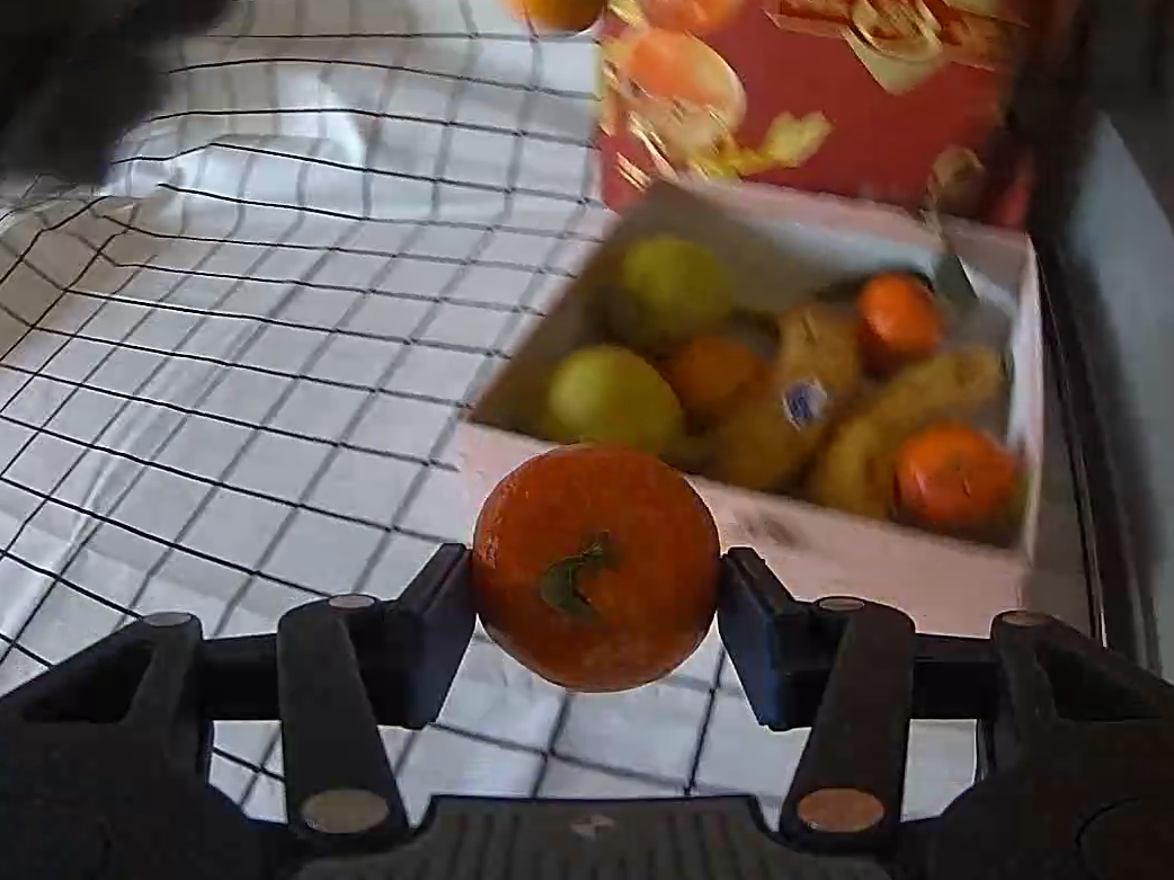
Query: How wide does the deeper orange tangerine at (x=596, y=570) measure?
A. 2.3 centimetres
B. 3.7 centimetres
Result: B
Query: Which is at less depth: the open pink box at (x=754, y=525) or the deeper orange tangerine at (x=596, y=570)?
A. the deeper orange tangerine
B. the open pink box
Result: A
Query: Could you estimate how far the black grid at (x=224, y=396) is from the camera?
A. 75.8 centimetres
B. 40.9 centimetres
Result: B
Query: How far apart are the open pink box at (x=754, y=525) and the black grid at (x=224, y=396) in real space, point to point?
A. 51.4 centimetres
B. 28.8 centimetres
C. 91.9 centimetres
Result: B
